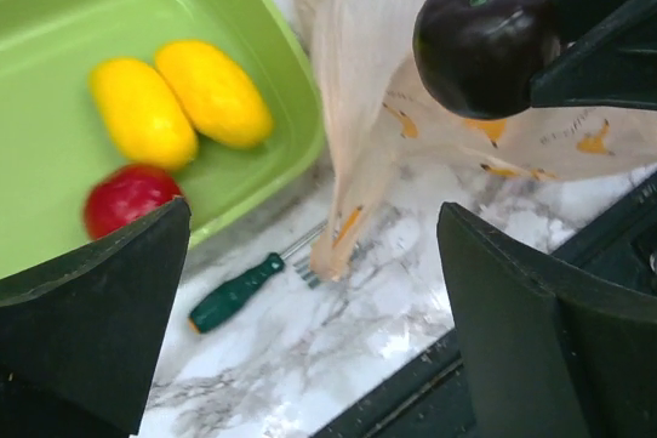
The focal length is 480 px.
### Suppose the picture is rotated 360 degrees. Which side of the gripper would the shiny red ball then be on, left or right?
left

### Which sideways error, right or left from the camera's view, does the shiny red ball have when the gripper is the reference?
left

